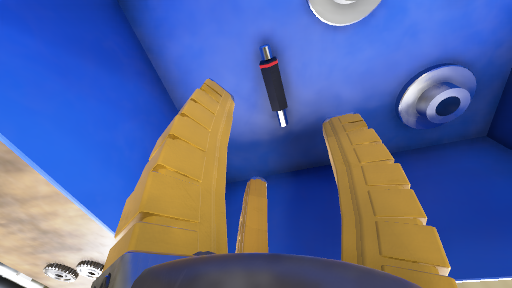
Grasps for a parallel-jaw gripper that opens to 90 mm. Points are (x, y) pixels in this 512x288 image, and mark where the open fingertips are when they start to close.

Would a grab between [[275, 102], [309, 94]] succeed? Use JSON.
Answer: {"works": false, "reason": "finger_hits_object"}

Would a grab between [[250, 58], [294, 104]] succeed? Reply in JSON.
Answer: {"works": true}

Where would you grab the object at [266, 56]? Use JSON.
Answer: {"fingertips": [[258, 91], [292, 82]]}

